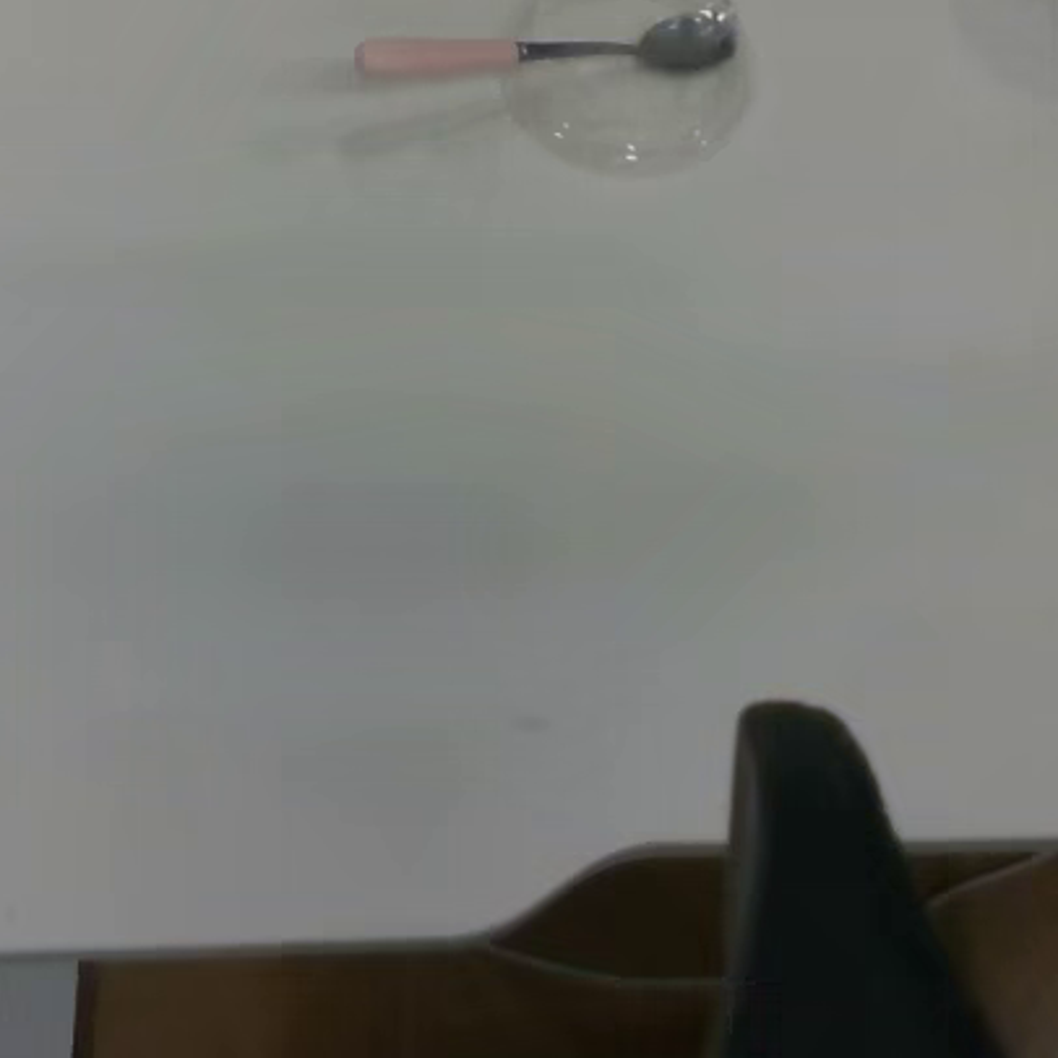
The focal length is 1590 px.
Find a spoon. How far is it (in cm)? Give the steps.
Location: (699, 40)
Endpoints: (361, 71), (734, 38)
Apparent size = sqrt((734 - 361)^2 + (71 - 38)^2) = 374 px
Physical size ≈ 13.6 cm
Depth = focal length * physical size / apparent size = 1590 * 13.6 / 374 = 57.8 cm
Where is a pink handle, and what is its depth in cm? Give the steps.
Location: (386, 56)
Endpoints: (358, 58), (517, 58)
Apparent size = 517 - 358 = 159 px
Physical size ≈ 5.7 cm
Depth = focal length * physical size / apparent size = 1590 * 5.7 / 159 = 57.0 cm
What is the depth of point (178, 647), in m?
0.48
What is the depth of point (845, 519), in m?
0.51
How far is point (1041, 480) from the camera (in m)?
0.52
